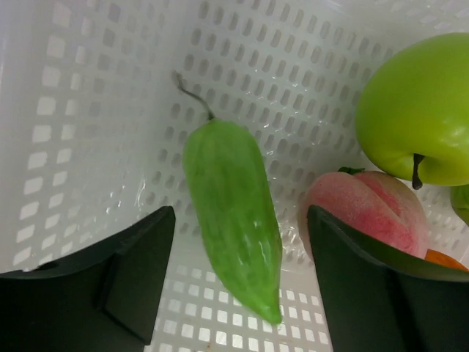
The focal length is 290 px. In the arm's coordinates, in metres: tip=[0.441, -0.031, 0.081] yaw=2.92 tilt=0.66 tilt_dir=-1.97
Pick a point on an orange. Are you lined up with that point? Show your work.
Orange: at (448, 259)
Going straight down, the gripper lands at: (240, 213)
Error right in the picture ≈ 0.145 m
Error up in the picture ≈ -0.047 m
Picture right, in the arm's axes = (cos(yaw), sin(yaw)) = (cos(2.92), sin(2.92)) = (-0.976, 0.220)
Picture up, in the arm's axes = (-sin(yaw), cos(yaw)) = (-0.220, -0.976)
Move = error right × picture right + error up × picture up = 0.145 × (-0.976, 0.220) + (-0.047) × (-0.220, -0.976) = (-0.131, 0.078) m
Goal = tip + move = (0.441, -0.031) + (-0.131, 0.078) = (0.310, 0.047) m
Length of the move = √((-0.131)² + 0.078²) = 0.152 m
Lined up (within 0.02 m)? 0.152 ≥ 0.02, so no
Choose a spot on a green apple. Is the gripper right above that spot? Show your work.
Green apple: at (418, 109)
Going straight down, the gripper lands at: (240, 213)
Error right in the picture ≈ 0.081 m
Error up in the picture ≈ 0.052 m
Picture right, in the arm's axes = (cos(yaw), sin(yaw)) = (cos(2.92), sin(2.92)) = (-0.976, 0.220)
Picture up, in the arm's axes = (-sin(yaw), cos(yaw)) = (-0.220, -0.976)
Move = error right × picture right + error up × picture up = 0.081 × (-0.976, 0.220) + 0.052 × (-0.220, -0.976) = (-0.090, -0.033) m
Goal = tip + move = (0.441, -0.031) + (-0.090, -0.033) = (0.351, -0.064) m
Length of the move = √((-0.090)² + (-0.033)²) = 0.096 m
Lined up (within 0.02 m)? 0.096 ≥ 0.02, so no
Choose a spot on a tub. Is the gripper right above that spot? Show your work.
Tub: at (87, 109)
Going straight down, the gripper lands at: (240, 213)
Error right in the picture ≈ -0.070 m
Error up in the picture ≈ 0.054 m
Picture right, in the arm's axes = (cos(yaw), sin(yaw)) = (cos(2.92), sin(2.92)) = (-0.976, 0.220)
Picture up, in the arm's axes = (-sin(yaw), cos(yaw)) = (-0.220, -0.976)
Move = error right × picture right + error up × picture up = -0.070 × (-0.976, 0.220) + 0.054 × (-0.220, -0.976) = (0.056, -0.068) m
Goal = tip + move = (0.441, -0.031) + (0.056, -0.068) = (0.497, -0.099) m
Length of the move = √(0.056² + (-0.068)²) = 0.088 m
Lined up (within 0.02 m)? 0.088 ≥ 0.02, so no
